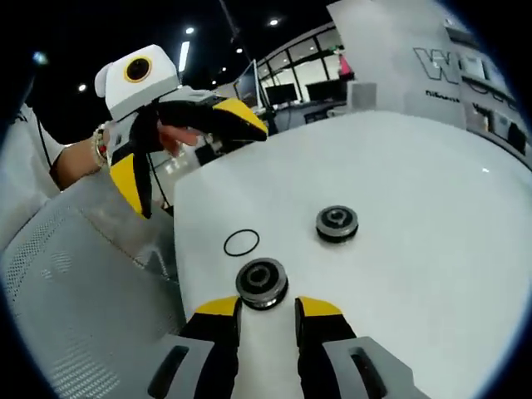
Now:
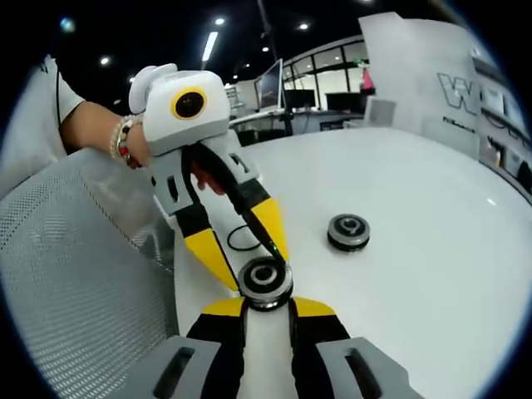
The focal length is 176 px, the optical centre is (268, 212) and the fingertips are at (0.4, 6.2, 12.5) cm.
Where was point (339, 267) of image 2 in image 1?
[330, 259]
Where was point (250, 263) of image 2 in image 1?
[246, 267]
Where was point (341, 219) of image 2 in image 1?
[327, 212]
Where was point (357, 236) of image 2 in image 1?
[345, 226]
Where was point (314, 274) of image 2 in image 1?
[307, 270]
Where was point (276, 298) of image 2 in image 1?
[271, 297]
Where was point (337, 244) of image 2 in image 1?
[326, 237]
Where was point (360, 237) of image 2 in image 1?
[348, 227]
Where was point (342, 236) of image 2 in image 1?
[330, 229]
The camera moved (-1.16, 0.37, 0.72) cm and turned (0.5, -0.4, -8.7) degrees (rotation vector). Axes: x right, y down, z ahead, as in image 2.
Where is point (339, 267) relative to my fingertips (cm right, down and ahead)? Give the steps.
In image 1: (330, 259)
Lens distortion: too large to triangulate
Estimated depth ≈ 13.8 cm
Right of the camera ≈ 6.2 cm
Down from the camera ≈ 4.8 cm
Offset = (right, down, depth) − fingertips = (6.2, 4.8, 13.8) − (0.4, 6.2, 12.5) = (5.8, -1.4, 1.3) cm
Is that point where the fingertips would close? no
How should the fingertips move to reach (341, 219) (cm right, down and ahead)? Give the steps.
In image 1: (327, 212)
Lens distortion: too large to triangulate
Estimated depth ≈ 16.2 cm
Right of the camera ≈ 7.2 cm
Down from the camera ≈ 0.7 cm
Offset = (right, down, depth) − fingertips = (7.2, 0.7, 16.2) − (0.4, 6.2, 12.5) = (6.8, -5.5, 3.7) cm
Is that point where the fingertips would close? no
